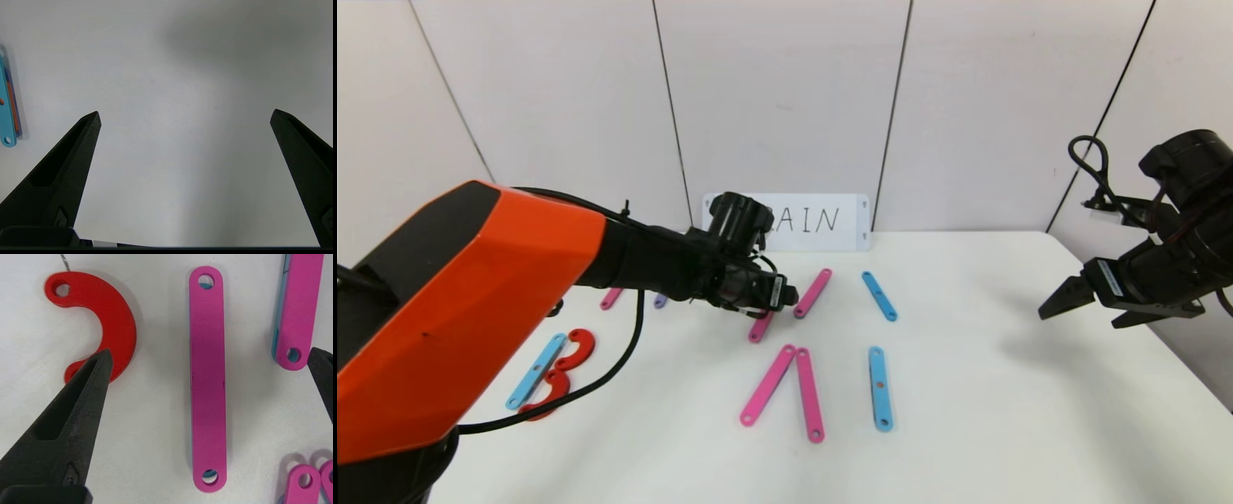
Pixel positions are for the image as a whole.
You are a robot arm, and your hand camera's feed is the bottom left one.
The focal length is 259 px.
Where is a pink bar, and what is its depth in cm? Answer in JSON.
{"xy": [208, 377], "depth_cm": 14.8}
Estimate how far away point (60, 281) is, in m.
0.145
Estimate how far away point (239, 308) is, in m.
0.163
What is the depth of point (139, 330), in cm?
15.6
